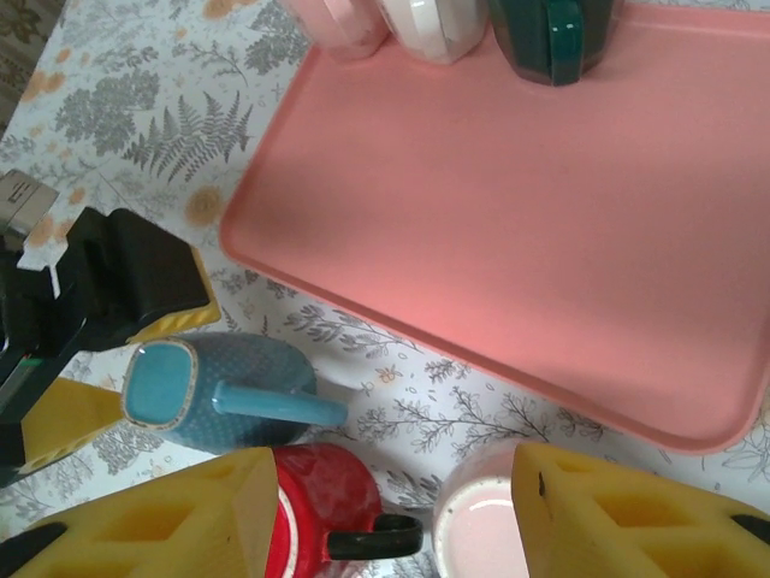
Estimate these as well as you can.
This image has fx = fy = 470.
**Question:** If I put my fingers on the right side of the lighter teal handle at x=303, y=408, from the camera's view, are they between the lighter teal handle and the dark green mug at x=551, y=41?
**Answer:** Yes

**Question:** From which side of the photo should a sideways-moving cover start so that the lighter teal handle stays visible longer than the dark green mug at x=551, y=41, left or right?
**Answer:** Right

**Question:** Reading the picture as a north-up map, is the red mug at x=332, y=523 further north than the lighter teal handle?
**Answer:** No

